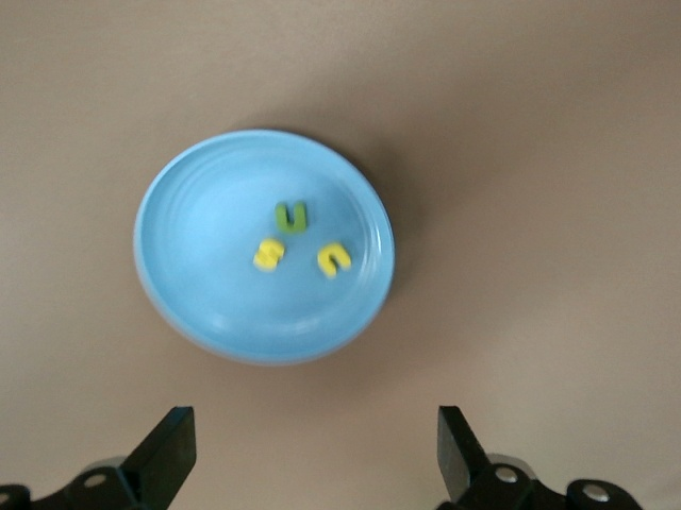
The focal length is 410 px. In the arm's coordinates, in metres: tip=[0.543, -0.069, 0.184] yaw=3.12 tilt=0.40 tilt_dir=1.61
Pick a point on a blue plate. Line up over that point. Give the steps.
Blue plate: at (192, 298)
Going straight down, the gripper lands at: (323, 229)
Offset right in the image ≈ -0.112 m
Offset up in the image ≈ -0.054 m
Image right, in the arm's axes = (cos(yaw), sin(yaw)) = (cos(3.12), sin(3.12)) = (-1.000, 0.022)
Image up, in the arm's axes = (-sin(yaw), cos(yaw)) = (-0.022, -1.000)
Move = offset right × image right + offset up × image up = -0.112 × (-1.000, 0.022) + (-0.054) × (-0.022, -1.000) = (0.113, 0.052) m
Goal = tip + move = (0.543, -0.069) + (0.113, 0.052) = (0.656, -0.017) m
Distance to move = √(0.113² + 0.052²) = 0.124 m
Lined up before moving (within 0.02 m)? 0.124 ≥ 0.02, so no
